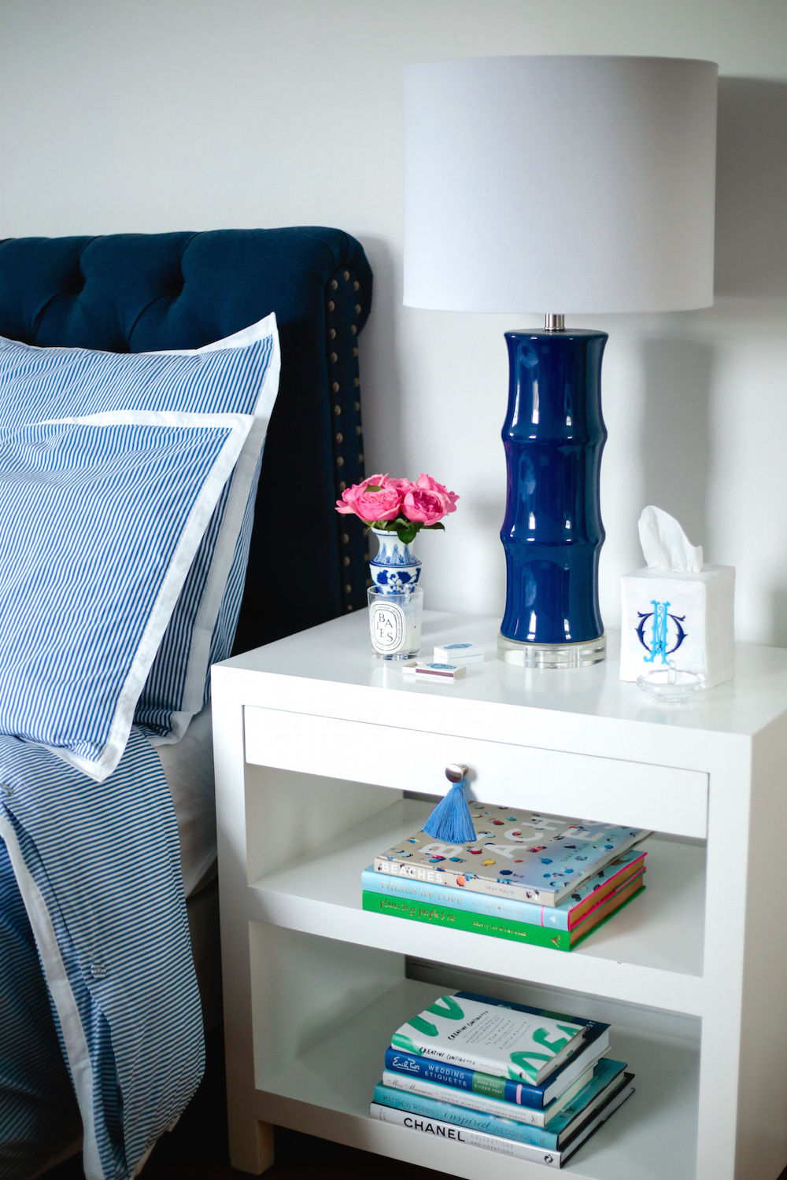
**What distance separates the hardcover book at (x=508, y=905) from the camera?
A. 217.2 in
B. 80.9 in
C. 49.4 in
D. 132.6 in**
B

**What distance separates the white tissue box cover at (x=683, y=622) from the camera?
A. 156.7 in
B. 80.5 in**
B

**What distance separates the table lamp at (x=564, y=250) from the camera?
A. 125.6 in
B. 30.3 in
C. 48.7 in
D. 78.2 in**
D

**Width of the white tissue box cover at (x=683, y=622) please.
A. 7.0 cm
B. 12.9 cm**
B

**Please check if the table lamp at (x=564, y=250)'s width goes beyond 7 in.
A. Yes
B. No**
A

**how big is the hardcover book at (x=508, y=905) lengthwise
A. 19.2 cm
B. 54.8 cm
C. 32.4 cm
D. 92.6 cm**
C

